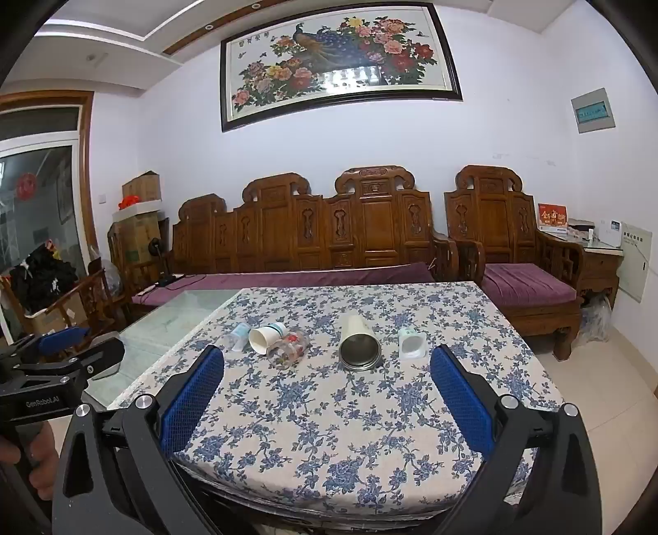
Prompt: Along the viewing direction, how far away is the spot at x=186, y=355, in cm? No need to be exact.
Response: Maybe 62 centimetres.

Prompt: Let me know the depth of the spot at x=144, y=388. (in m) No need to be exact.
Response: Looks like 0.47 metres.

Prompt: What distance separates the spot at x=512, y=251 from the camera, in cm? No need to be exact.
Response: Estimated at 136 centimetres.

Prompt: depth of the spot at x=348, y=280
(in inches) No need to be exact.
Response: Depth: 55 inches.

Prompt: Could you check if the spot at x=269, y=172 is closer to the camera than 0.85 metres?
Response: No

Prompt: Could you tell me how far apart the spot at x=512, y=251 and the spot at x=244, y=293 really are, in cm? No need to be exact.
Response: About 164 centimetres.

